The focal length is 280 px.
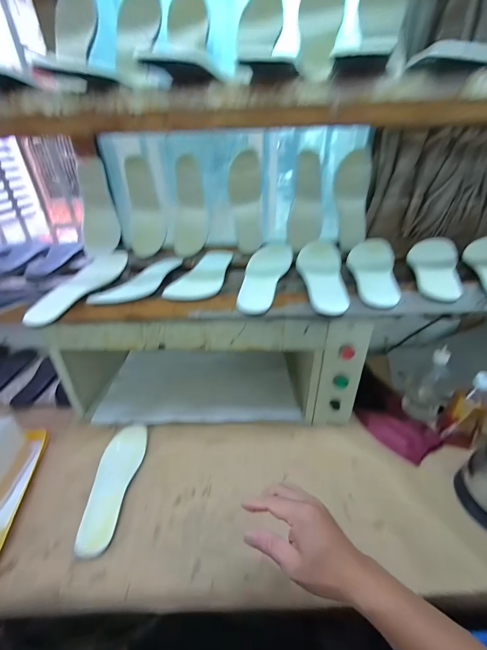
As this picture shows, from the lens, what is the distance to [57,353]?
2.022 ft

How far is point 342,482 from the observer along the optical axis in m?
0.569

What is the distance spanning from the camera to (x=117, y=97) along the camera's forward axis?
0.365 meters

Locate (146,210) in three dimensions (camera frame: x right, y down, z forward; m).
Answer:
(-0.237, -0.281, 0.699)

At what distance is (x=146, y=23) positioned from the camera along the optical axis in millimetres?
548

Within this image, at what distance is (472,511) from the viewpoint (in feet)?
1.675

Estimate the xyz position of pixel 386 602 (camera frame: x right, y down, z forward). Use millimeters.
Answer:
(143, 278, 285)

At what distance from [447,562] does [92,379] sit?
0.835m

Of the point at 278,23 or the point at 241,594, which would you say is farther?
the point at 278,23

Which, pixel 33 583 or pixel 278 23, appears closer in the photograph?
pixel 33 583

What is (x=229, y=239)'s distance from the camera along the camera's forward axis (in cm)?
70.2

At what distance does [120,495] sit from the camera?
1.813 ft

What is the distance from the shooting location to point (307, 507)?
325mm

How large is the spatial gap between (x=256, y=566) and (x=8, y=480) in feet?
1.672

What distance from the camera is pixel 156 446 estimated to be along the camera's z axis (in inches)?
25.16

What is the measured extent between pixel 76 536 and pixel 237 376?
471mm

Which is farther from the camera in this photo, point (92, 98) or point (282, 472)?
point (282, 472)

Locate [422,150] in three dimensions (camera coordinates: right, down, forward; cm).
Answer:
(39.6, -38.5, 62.9)

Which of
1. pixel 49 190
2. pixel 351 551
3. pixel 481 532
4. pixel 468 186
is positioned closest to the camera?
pixel 351 551

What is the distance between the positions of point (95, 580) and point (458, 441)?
73.4 cm

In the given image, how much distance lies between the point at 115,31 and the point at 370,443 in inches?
39.07

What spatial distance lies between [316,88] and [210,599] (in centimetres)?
73.6

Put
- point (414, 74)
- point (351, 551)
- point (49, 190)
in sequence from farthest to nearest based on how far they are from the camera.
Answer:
point (49, 190) → point (414, 74) → point (351, 551)
